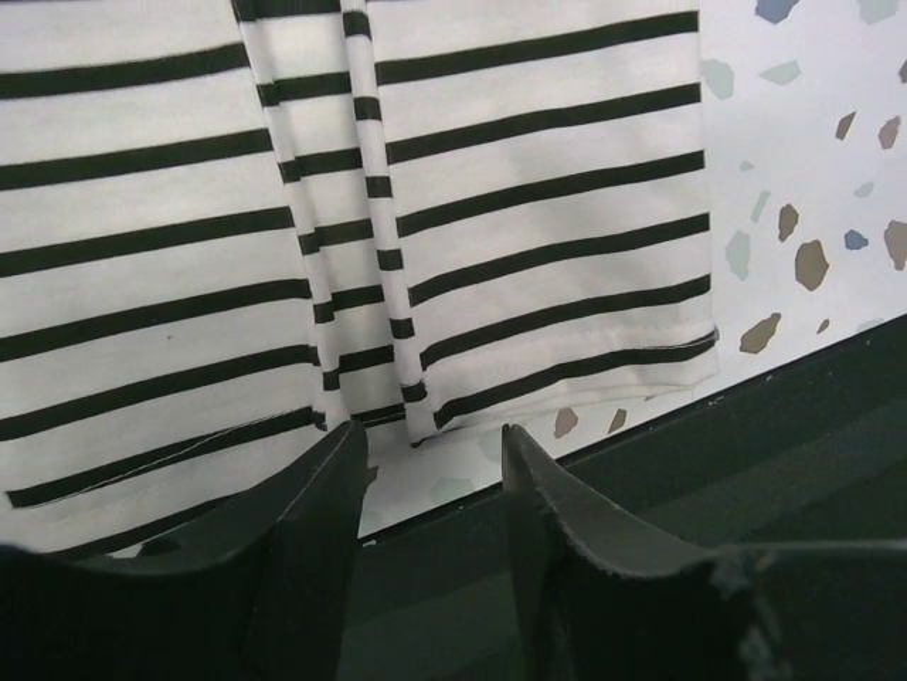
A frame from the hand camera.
Aligning the TCP with the striped cloth located at (291, 219) requires a shift to the left.
